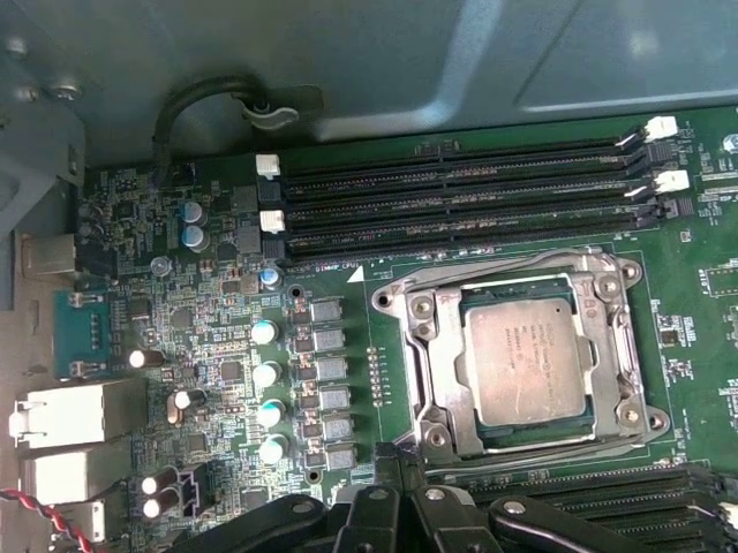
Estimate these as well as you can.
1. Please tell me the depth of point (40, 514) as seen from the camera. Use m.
0.137 meters
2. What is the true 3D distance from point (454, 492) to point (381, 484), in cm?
2.1 centimeters
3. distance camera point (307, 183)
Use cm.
17.2 centimeters
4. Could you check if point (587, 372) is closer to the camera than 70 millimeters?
No
